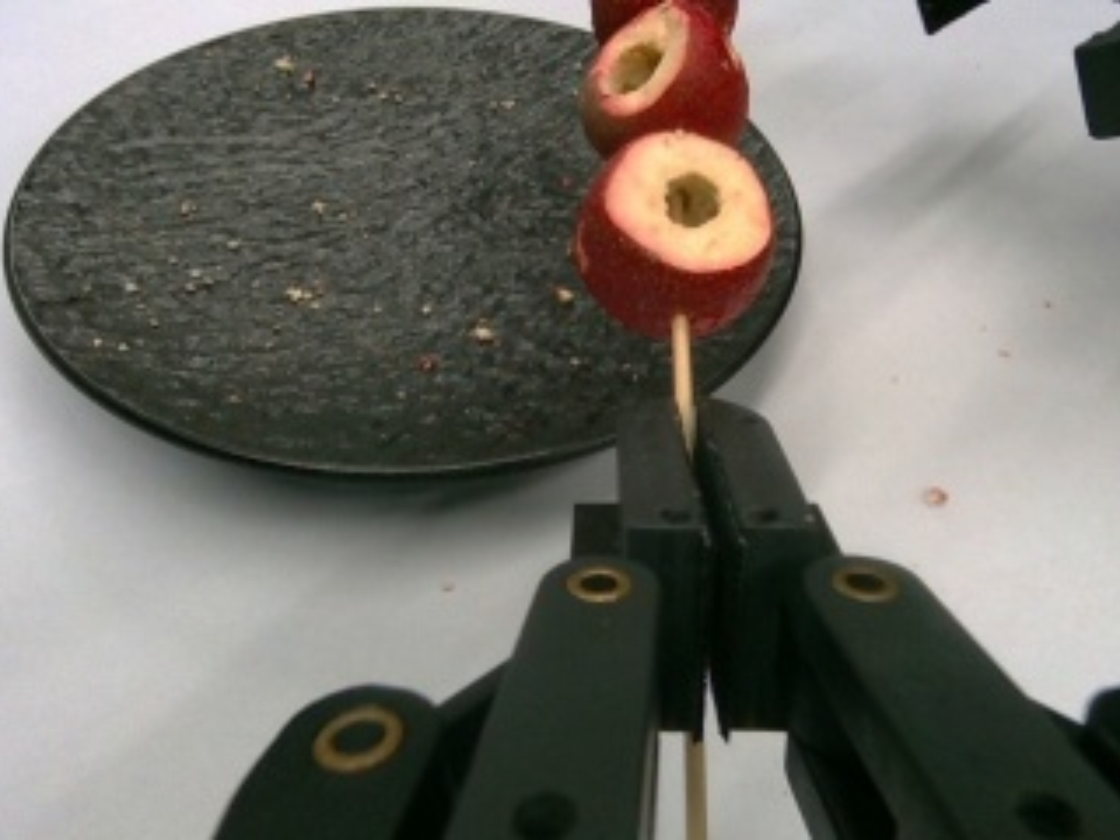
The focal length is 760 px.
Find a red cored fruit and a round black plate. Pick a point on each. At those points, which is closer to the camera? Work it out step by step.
Red cored fruit: at (673, 246), depth: about 9.3 cm
Round black plate: at (292, 274), depth: about 20.1 cm
Depths: 9.3 < 20.1
Closer to the camera: red cored fruit
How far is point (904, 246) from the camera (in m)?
0.25
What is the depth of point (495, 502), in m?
0.17
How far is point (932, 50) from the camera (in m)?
0.35
